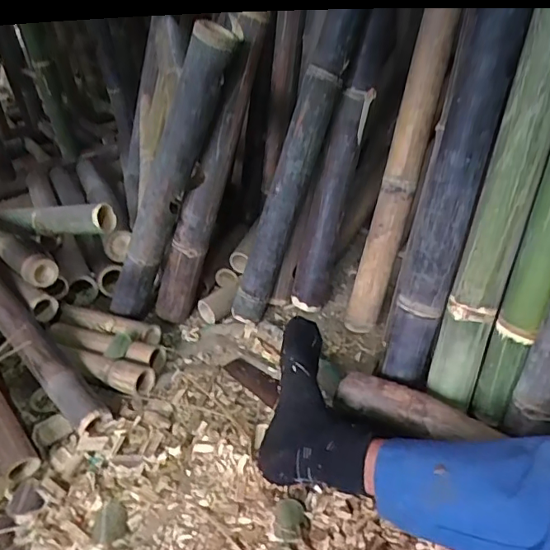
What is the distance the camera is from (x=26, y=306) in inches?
40.24

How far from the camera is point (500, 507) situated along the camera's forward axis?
512 mm

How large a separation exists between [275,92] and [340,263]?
0.431 meters

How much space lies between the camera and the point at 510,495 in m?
0.509

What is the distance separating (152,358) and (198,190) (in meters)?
0.317

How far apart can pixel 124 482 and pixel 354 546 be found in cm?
33.5

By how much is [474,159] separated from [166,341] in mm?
656

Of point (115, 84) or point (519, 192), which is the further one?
point (115, 84)

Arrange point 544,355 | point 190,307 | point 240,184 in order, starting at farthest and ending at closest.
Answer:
point 240,184, point 190,307, point 544,355

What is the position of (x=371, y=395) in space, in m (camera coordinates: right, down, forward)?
(0.141, 0.176, 0.767)

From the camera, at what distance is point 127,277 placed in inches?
40.48

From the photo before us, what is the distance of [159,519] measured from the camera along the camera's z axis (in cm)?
70.2

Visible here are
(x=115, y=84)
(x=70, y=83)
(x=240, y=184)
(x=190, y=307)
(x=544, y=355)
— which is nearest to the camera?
(x=544, y=355)

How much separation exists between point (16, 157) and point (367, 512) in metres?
2.232

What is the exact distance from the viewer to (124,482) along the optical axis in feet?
2.480

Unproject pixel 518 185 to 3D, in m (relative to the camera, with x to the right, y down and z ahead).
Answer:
(0.315, -0.116, 0.680)

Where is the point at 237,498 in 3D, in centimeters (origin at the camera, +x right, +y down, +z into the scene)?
(-5.1, 30.5, 71.8)

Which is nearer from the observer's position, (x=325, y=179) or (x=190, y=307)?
(x=325, y=179)

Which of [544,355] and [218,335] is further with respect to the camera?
[218,335]

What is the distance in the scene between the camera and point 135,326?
3.338ft

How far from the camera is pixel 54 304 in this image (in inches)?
41.34

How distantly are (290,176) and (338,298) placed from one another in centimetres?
28.7

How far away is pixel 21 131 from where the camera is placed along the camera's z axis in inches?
98.87
